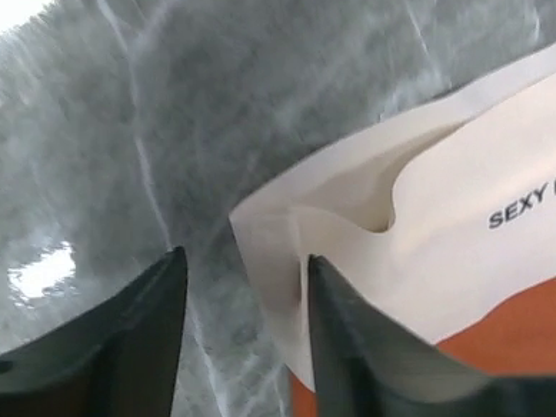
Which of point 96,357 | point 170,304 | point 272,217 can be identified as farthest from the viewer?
point 272,217

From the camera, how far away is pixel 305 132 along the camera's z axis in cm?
16.3

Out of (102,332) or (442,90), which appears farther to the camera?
(442,90)

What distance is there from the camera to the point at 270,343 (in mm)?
187

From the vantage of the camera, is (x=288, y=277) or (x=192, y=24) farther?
(x=288, y=277)

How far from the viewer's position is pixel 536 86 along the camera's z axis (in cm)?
17.6

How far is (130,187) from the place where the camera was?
0.511 ft

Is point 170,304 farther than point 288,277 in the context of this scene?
No

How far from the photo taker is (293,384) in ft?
0.641

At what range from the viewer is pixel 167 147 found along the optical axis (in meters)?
0.155

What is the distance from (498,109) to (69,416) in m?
0.154

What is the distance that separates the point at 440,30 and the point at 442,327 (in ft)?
0.329

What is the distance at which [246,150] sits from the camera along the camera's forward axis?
161 millimetres

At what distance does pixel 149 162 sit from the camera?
155 mm

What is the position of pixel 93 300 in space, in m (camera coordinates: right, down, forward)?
(-0.055, 0.027, 0.165)

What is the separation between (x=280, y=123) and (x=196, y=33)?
0.034 meters

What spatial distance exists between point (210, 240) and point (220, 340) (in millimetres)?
36

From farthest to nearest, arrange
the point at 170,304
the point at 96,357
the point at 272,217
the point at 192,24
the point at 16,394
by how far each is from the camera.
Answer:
the point at 272,217, the point at 192,24, the point at 170,304, the point at 96,357, the point at 16,394

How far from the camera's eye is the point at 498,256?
0.193 metres

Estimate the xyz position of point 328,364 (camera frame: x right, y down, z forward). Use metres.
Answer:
(0.009, 0.027, 0.097)

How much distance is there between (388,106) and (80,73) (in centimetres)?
8.7

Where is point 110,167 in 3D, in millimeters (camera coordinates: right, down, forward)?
(-46, -11, 152)

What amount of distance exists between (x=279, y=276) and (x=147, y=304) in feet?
0.240
